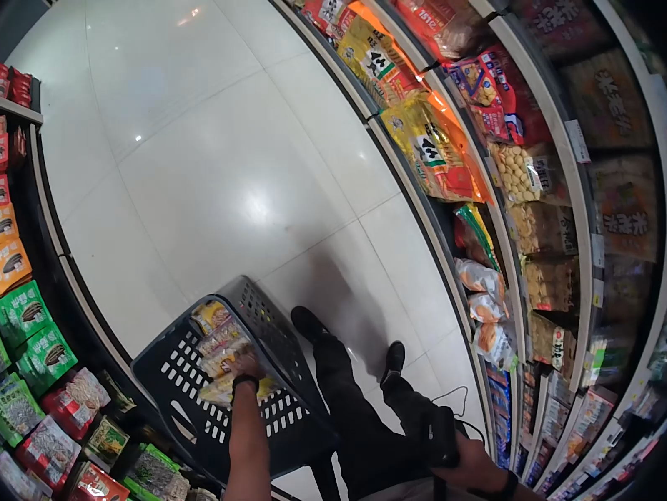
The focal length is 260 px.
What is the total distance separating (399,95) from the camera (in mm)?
738

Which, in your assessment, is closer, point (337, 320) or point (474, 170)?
point (474, 170)

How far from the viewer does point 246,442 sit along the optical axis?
1.019ft

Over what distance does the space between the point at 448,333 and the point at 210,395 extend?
1.189m

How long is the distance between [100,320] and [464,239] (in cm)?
164.1

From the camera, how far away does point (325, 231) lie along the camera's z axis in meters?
1.026

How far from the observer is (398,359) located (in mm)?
1145

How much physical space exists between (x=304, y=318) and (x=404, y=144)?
2.603 feet

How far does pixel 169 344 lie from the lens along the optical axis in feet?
2.230

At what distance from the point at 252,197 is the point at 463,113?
812 millimetres

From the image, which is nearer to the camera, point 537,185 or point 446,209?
point 537,185

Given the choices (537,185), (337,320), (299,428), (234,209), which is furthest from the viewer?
(337,320)

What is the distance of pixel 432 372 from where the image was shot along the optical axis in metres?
1.305

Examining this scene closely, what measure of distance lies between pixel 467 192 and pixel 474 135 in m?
0.190

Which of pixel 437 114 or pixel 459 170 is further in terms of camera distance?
pixel 459 170

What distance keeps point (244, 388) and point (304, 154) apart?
2.835 ft

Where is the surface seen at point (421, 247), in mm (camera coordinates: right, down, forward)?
(406, -11, 1138)

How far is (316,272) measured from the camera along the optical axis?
1.048 meters

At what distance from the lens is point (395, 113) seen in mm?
773

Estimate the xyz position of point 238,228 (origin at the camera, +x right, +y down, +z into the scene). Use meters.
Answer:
(-0.376, -0.086, 0.971)

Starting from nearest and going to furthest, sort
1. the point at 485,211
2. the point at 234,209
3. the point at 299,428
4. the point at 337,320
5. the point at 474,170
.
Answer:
the point at 299,428
the point at 474,170
the point at 485,211
the point at 234,209
the point at 337,320

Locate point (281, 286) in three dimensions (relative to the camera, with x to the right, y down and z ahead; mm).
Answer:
(-210, 147, 1018)

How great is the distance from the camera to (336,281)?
1.064 meters
